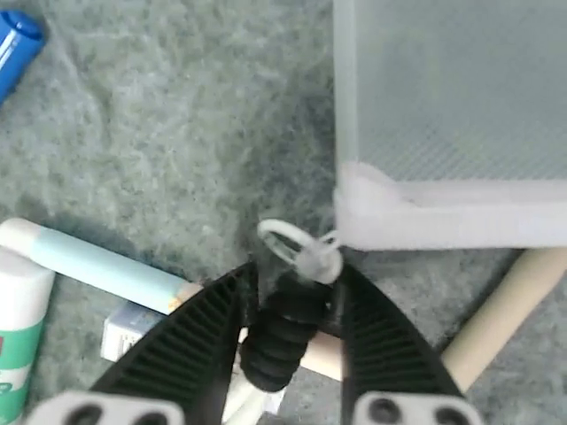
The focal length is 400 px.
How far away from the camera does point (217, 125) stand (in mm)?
122

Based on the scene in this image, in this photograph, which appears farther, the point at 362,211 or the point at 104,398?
the point at 362,211

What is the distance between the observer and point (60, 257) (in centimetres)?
13.4

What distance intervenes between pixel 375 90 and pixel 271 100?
0.03m

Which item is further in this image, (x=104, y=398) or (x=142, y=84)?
(x=142, y=84)

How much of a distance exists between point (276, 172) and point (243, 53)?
36 millimetres

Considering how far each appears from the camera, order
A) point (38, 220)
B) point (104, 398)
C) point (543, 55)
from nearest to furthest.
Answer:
point (104, 398) < point (543, 55) < point (38, 220)

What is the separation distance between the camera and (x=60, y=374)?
0.531ft

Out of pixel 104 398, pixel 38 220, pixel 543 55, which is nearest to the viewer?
pixel 104 398

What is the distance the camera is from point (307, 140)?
12.1 cm

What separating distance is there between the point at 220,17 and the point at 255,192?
0.05 metres

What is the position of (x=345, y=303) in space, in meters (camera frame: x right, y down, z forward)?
(0.015, 0.025, 0.111)

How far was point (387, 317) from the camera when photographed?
0.10m

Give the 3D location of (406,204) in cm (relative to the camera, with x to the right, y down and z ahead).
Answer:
(3.4, -0.2, 11.7)

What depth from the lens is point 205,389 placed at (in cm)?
8.5

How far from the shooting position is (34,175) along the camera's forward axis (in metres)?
0.14

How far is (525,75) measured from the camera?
0.10 meters

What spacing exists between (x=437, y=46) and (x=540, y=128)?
3.5 cm

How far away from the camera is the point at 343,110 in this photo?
11.5 centimetres

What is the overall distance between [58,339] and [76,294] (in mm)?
24

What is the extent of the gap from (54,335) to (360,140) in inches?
5.43

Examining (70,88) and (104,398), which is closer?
(104,398)

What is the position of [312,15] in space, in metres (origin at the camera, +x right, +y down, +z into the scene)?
(0.006, -0.053, 0.107)
